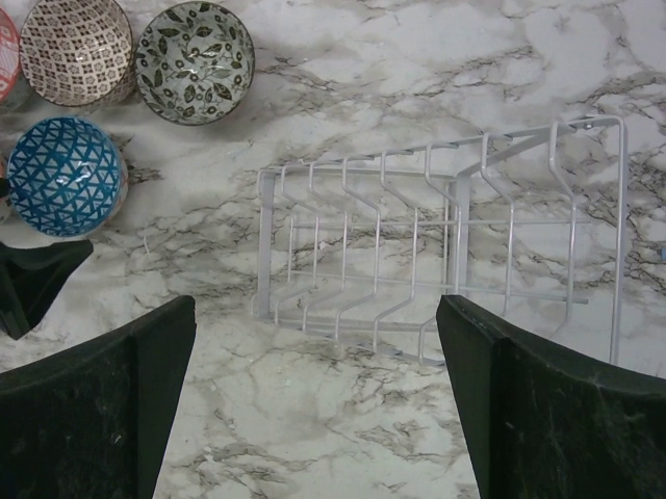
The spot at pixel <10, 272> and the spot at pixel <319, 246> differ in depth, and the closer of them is the spot at pixel <10, 272>.
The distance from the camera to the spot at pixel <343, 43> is 17 in.
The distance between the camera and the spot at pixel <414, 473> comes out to 17 in.
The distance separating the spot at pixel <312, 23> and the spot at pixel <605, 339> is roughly 17 in.
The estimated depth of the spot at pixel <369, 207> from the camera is 17 in.
